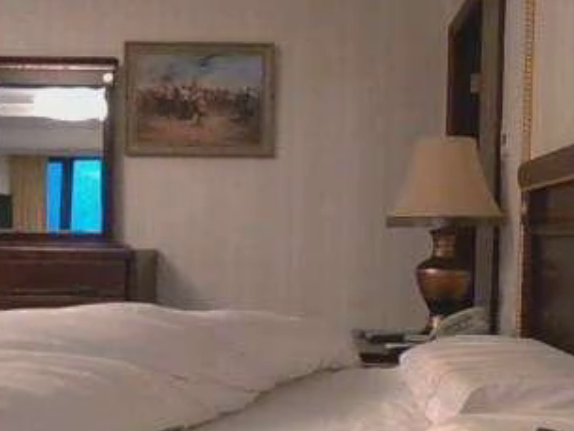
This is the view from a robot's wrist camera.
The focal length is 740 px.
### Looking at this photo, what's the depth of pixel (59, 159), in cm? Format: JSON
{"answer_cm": 405.0}

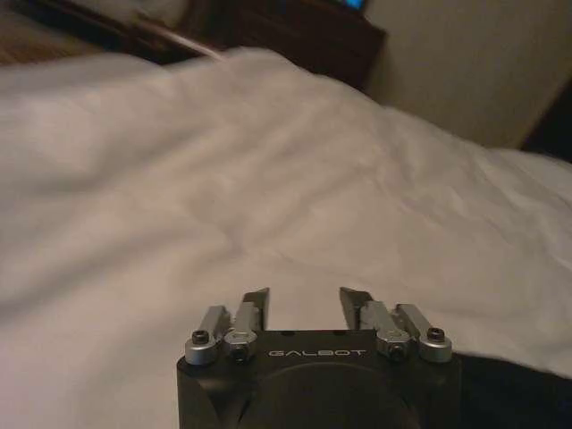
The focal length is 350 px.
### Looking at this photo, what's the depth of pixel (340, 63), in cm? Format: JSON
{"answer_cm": 266.4}

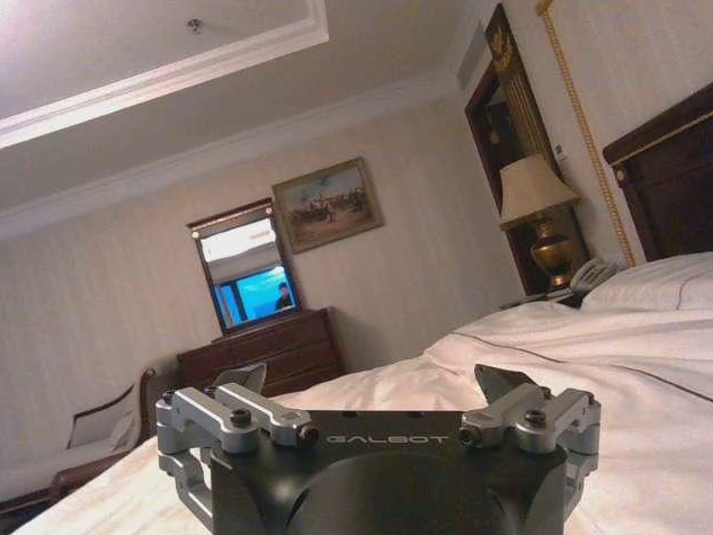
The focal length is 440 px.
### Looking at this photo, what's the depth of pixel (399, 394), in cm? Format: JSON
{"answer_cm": 110.9}

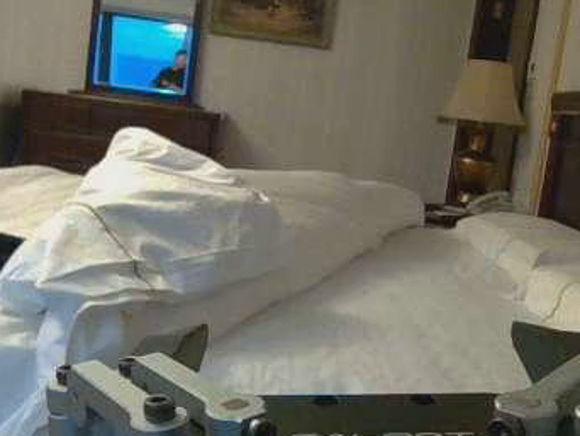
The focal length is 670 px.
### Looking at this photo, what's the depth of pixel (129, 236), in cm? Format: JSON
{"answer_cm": 109.2}

